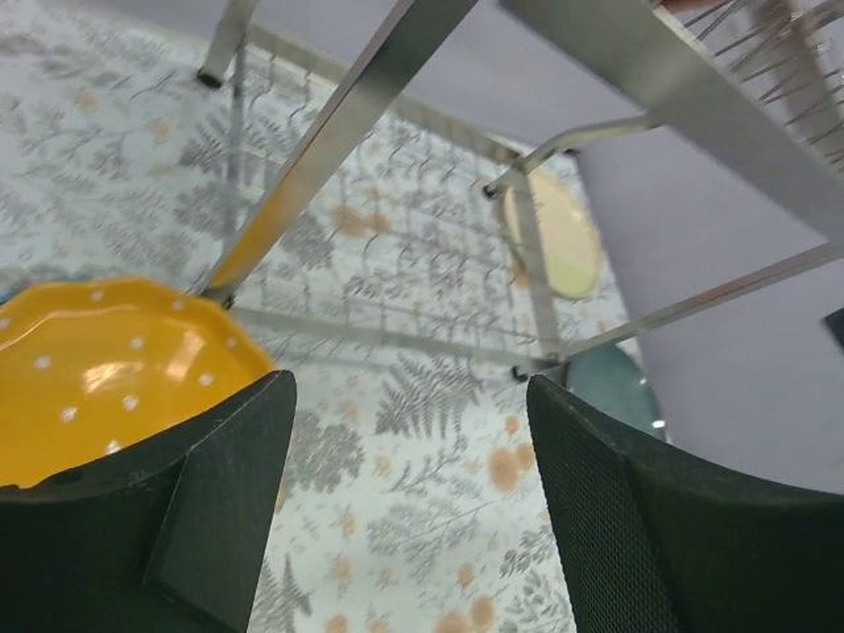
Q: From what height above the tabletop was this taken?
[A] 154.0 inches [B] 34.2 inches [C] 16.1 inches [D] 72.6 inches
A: [C] 16.1 inches
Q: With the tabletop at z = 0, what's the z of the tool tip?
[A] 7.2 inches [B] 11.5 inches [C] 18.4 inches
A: [B] 11.5 inches
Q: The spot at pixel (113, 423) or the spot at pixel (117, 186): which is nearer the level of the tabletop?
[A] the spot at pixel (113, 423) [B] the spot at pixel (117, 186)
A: [B] the spot at pixel (117, 186)
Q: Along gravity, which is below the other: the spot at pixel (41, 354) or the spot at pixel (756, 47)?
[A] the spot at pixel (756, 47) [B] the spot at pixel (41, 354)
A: [B] the spot at pixel (41, 354)
